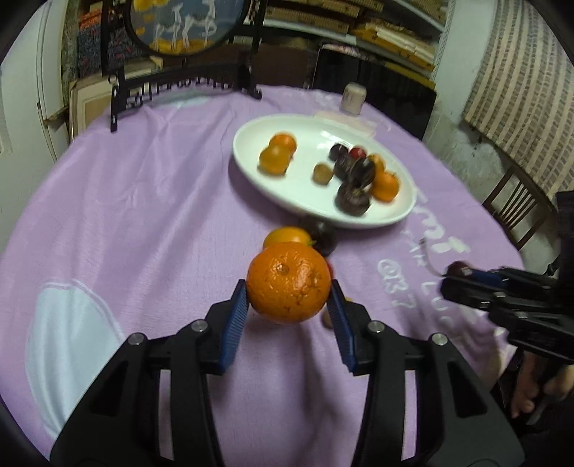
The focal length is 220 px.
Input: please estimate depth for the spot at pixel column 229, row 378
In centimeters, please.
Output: 11.8 centimeters
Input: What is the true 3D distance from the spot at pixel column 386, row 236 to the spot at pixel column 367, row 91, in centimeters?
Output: 127.4 centimeters
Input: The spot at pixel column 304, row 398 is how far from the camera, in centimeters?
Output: 11.6 centimeters
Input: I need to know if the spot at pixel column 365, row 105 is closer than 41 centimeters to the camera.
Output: No
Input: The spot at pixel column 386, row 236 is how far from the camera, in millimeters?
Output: 240 millimeters
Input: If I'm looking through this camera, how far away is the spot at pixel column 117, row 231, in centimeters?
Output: 17.2 centimeters
